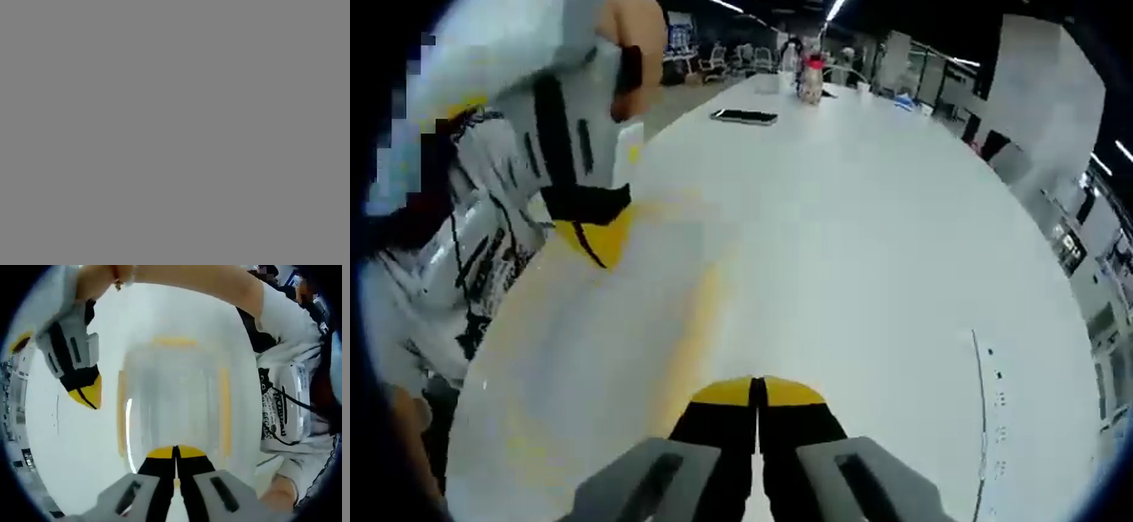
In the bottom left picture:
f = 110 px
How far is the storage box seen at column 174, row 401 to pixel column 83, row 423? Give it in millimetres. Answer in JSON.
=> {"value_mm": 226}
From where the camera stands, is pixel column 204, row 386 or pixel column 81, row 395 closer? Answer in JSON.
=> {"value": "pixel column 81, row 395"}
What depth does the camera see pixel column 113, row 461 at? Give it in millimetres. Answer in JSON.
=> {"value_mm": 189}
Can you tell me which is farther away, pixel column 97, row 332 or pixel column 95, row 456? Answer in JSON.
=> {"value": "pixel column 97, row 332"}
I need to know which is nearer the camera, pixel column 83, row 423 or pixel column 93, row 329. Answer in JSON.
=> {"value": "pixel column 83, row 423"}
